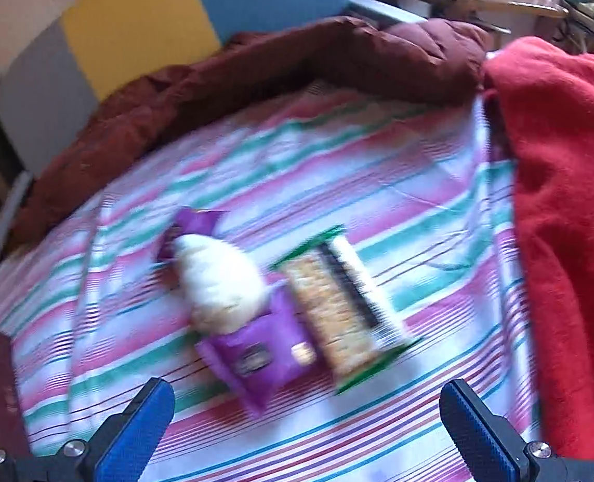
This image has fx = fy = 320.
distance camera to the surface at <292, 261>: 218 millimetres
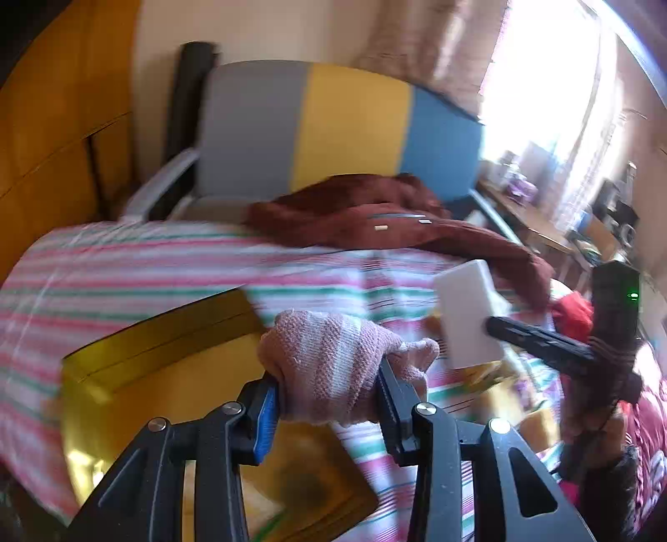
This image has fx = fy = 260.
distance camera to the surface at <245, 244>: 416 millimetres
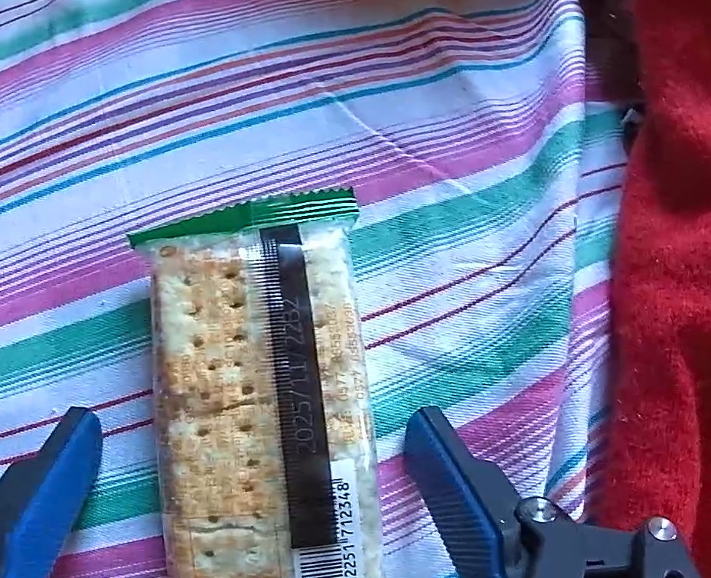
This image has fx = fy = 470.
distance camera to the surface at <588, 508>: 114 millimetres
